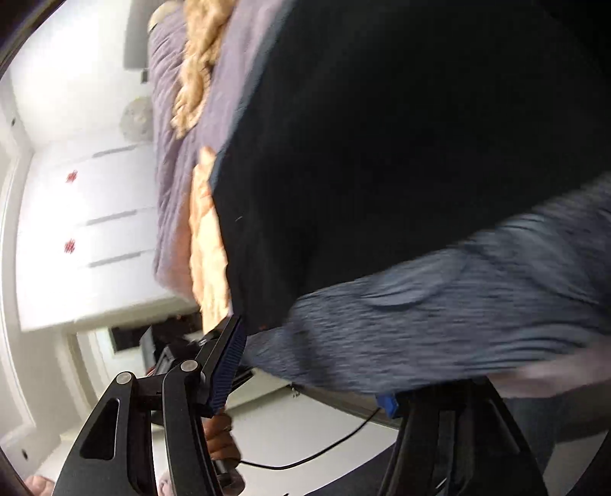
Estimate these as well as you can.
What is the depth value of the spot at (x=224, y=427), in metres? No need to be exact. 0.19
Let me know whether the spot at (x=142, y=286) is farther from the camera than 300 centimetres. No
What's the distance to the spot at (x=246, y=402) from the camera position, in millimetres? 1406
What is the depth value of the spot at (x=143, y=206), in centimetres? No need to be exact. 160
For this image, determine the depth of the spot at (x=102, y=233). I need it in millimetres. 1400
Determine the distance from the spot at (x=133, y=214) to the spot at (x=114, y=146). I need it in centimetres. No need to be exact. 75
